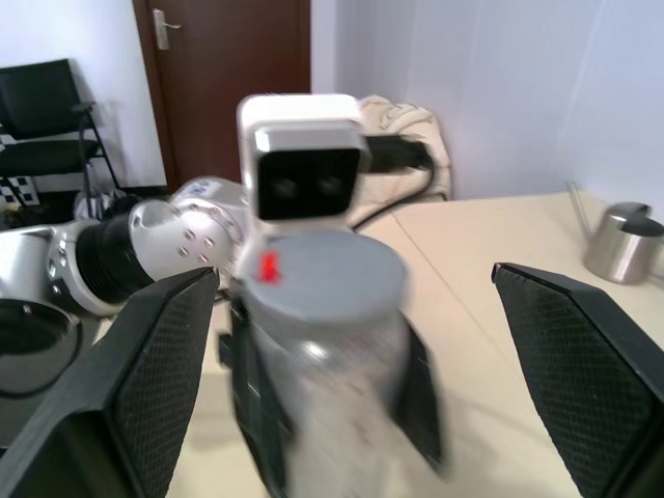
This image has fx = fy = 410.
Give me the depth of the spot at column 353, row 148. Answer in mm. 144 millimetres, roughly.
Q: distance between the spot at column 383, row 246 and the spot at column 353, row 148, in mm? Just about 36 millimetres.
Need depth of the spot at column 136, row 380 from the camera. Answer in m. 0.060 metres from the camera.
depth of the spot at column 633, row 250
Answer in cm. About 50.2 centimetres.
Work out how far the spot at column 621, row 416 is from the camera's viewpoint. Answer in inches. The depth is 2.4 inches.
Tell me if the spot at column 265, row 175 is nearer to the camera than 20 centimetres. yes
